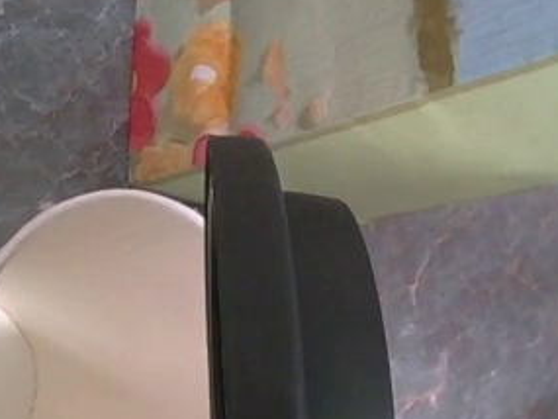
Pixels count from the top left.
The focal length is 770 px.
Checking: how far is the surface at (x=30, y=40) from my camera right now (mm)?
287 mm
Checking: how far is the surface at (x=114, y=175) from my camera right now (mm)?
304 mm
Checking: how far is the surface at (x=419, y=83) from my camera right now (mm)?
218 mm
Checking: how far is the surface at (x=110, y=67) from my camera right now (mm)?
311 mm
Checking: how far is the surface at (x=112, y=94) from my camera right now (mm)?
310 mm
